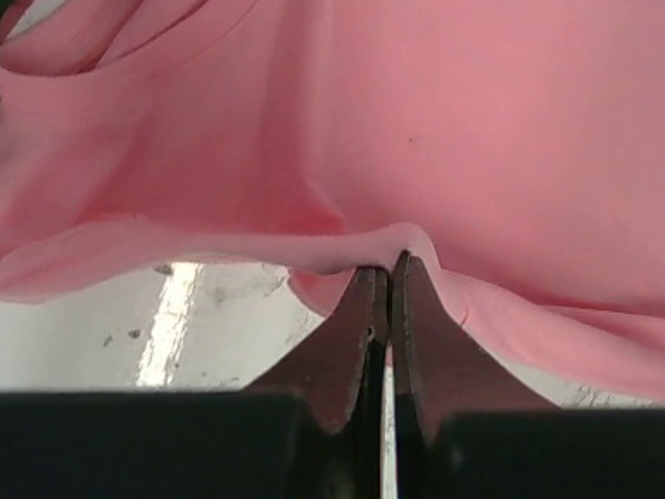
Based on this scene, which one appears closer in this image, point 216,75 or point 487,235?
point 216,75

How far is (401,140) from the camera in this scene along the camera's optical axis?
35.0 cm

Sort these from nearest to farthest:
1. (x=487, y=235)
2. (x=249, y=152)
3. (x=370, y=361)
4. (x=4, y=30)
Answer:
(x=370, y=361) < (x=4, y=30) < (x=249, y=152) < (x=487, y=235)

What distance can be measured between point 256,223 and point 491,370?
24.8 centimetres

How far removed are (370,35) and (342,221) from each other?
0.307ft

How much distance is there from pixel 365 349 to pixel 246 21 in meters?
0.237

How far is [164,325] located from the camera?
1.079ft

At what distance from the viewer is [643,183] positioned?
0.439 meters

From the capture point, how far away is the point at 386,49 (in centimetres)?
32.9

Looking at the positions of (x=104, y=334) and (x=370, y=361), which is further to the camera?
(x=104, y=334)

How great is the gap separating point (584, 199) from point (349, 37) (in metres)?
0.196

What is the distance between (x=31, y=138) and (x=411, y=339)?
0.220 metres

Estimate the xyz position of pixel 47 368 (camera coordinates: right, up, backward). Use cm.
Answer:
(-12.3, -5.1, -31.2)

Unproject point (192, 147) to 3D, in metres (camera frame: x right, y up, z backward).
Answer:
(-0.062, 0.046, -0.306)

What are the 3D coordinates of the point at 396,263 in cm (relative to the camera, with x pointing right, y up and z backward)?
(1.3, -0.3, -13.9)

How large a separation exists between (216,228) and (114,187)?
0.049 m

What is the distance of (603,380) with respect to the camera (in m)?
0.446

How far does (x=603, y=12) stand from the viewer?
380 mm

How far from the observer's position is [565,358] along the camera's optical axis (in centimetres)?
42.5

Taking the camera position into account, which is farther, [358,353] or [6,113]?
[6,113]

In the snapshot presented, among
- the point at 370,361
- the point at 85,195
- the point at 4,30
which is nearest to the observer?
the point at 370,361

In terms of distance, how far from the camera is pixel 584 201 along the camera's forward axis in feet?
1.378

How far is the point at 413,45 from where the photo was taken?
335 millimetres
